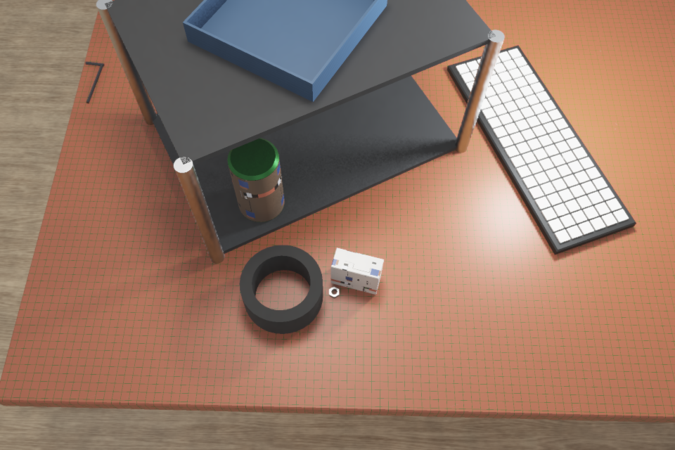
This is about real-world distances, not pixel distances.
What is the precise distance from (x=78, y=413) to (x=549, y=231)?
114.7 cm

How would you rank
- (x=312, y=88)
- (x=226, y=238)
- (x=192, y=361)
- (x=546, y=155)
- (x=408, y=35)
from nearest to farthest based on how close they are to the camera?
(x=312, y=88) < (x=408, y=35) < (x=192, y=361) < (x=226, y=238) < (x=546, y=155)

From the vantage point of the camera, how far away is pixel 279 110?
2.376 feet

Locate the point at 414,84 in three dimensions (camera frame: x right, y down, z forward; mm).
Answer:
(124, -226, 1035)

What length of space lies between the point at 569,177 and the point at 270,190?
1.451 feet

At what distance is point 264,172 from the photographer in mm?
812

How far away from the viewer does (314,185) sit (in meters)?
0.946

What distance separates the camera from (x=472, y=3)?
1131 mm

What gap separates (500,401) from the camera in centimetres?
81.2

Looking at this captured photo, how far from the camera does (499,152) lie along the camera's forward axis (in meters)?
0.972

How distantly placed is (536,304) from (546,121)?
299 mm

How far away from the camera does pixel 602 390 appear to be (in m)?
0.820

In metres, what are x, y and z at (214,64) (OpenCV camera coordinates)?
(-0.145, -0.189, 0.754)

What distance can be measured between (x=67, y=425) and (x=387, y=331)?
3.194ft

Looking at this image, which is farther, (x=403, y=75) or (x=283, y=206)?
(x=283, y=206)

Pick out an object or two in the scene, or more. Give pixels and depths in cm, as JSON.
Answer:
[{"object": "keyboard", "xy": [543, 154], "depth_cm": 96.6}, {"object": "hex key", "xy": [96, 79], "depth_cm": 103.8}]

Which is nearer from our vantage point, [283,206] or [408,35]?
[408,35]

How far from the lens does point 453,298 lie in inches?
34.49
